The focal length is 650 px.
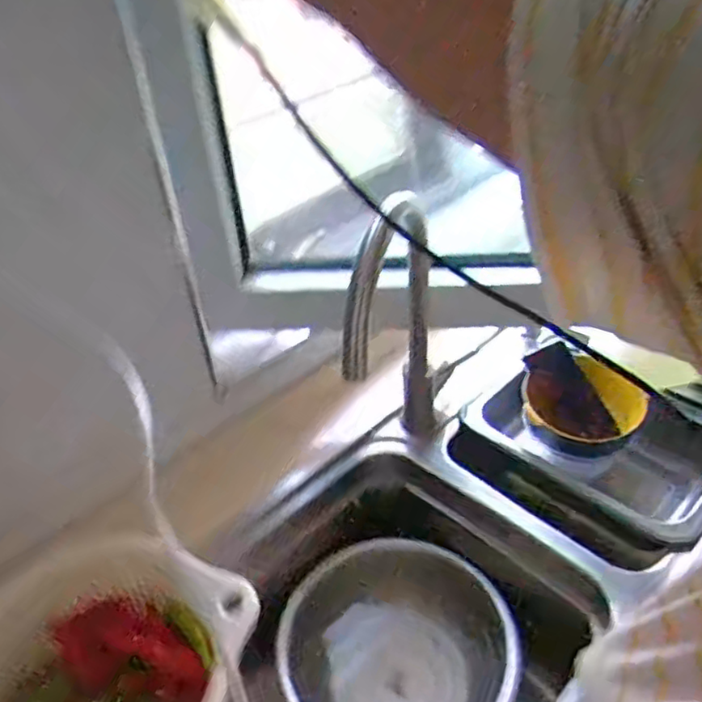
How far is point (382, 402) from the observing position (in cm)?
84.2

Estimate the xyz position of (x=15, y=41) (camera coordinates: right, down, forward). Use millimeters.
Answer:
(-282, -260, 550)

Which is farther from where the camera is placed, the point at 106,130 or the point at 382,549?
the point at 382,549

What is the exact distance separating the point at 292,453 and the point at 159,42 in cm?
48.7

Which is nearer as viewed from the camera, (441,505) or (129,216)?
(129,216)

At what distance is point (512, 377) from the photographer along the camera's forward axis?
867mm

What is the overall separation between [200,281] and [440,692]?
0.55 meters

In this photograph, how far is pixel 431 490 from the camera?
814 mm

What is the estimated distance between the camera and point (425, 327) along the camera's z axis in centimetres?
79.8

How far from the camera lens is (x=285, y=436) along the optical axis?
0.83 metres

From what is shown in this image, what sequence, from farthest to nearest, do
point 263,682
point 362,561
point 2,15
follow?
point 362,561 > point 263,682 > point 2,15

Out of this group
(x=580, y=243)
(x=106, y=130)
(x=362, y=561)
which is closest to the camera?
(x=580, y=243)

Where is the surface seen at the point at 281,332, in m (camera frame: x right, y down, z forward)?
(-0.085, -0.022, 0.796)

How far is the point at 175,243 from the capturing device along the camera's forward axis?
0.70m

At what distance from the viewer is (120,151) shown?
24.69 inches

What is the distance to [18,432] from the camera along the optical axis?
58.1cm

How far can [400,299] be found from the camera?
77.7cm

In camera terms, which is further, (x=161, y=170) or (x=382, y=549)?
(x=382, y=549)

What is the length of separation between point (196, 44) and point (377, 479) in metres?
0.53

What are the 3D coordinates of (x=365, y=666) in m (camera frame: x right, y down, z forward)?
(0.018, 0.374, 0.762)

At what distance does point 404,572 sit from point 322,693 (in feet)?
0.55

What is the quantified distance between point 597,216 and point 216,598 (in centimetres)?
45.0

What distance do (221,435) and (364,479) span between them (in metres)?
0.19
